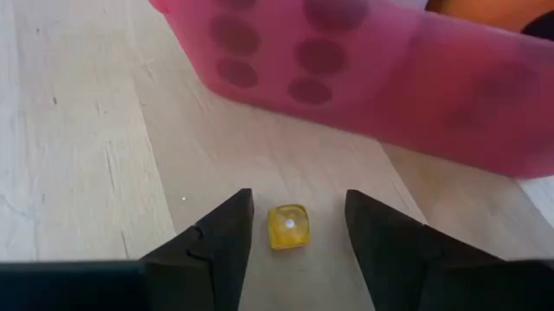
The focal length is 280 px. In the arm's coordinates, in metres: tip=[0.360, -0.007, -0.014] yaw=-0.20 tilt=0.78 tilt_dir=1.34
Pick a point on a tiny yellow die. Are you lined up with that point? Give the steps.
Tiny yellow die: pixel (287, 219)
Going straight down, the gripper lands at: (303, 203)
Gap right in the image ≈ -0.007 m
Gap up in the image ≈ -0.006 m
Image right, in the arm's axes = (cos(yaw), sin(yaw)) = (cos(-0.20), sin(-0.20)) = (0.980, -0.199)
Image up, in the arm's axes = (-sin(yaw), cos(yaw)) = (0.199, 0.980)
Move = gap right * image right + gap up * image up = -0.007 * (0.980, -0.199) + (-0.006) * (0.199, 0.980) = (-0.008, -0.004) m
Target = tip + move = (0.360, -0.007) + (-0.008, -0.004) = (0.352, -0.011) m
Length of the move = sqrt((-0.008)^2 + (-0.004)^2) = 0.009 m
Lined up (within 0.02 m)? 0.009 < 0.02, so yes
